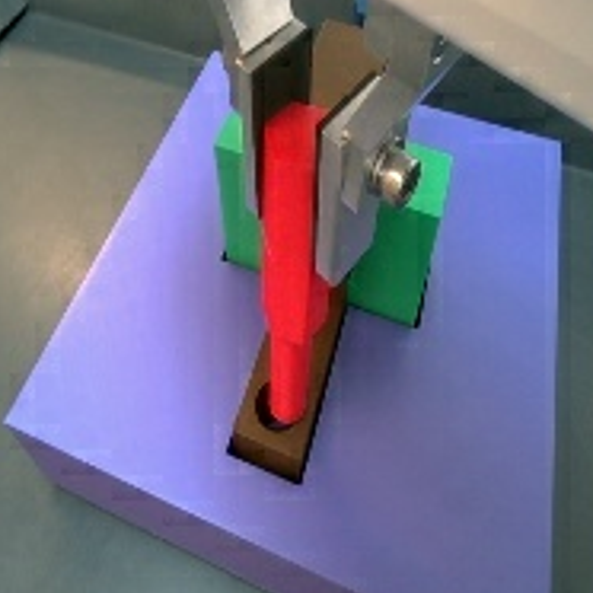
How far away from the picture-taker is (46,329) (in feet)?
0.992

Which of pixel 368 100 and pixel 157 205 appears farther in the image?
pixel 157 205

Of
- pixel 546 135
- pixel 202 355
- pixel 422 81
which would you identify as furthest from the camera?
pixel 546 135

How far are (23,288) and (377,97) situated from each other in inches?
11.05

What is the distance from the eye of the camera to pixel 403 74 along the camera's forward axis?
0.389ft

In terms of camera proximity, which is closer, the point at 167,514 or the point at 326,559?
the point at 326,559

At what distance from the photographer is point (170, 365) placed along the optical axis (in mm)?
230

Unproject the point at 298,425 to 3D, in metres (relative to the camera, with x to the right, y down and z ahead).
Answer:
(0.001, 0.040, 0.206)

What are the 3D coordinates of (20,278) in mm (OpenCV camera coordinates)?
(-182, -9, 321)

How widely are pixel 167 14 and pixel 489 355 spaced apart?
0.345 m

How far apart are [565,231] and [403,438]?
0.209 m

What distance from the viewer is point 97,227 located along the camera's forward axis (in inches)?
13.49

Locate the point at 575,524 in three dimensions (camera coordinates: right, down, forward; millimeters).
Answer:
(142, 87, 253)

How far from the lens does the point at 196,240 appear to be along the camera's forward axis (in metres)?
0.267

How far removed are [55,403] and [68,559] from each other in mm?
65

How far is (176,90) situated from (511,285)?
29.1 cm

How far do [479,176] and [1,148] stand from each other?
0.349 m

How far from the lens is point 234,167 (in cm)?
22.3

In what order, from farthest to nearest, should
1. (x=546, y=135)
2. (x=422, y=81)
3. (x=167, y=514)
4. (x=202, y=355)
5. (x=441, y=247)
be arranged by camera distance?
(x=546, y=135) > (x=441, y=247) > (x=202, y=355) > (x=167, y=514) > (x=422, y=81)

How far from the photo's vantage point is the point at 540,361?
234 mm

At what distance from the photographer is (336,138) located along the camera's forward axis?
0.391 feet

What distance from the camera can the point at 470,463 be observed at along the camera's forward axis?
210 mm

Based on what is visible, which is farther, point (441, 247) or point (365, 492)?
point (441, 247)
